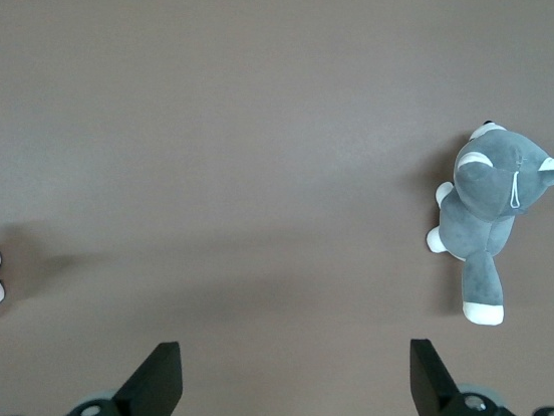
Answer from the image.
The lateral shift required before the jaws line up with the toy at (503, 172) is 23.5 cm right.
Aligning the fingers with the toy at (503, 172), as seen in the wrist camera, takes a vertical move of 6.3 cm up.
Only counting the approach direction, the toy at (503, 172) is forward of the fingertip plane by 31.3 cm.
